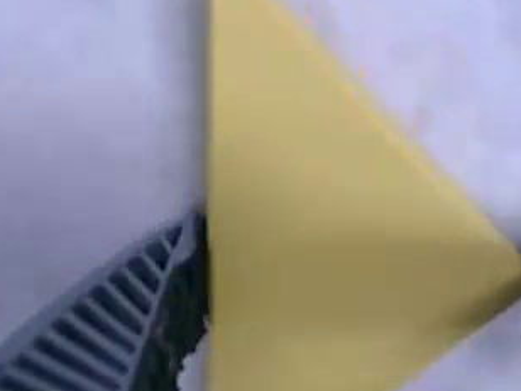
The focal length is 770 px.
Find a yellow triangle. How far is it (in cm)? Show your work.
Position in the image: (354, 261)
Endpoints: (210, 226), (493, 226)
Size in pixels = 493 - 210 = 283 px
Real size ≈ 4.3 cm
Distance from the camera = focal length · real size / size in pixels = 770 · 4.3 / 283 = 11.7 cm
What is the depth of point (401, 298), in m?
0.12
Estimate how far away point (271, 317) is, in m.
0.12
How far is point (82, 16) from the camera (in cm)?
10.5
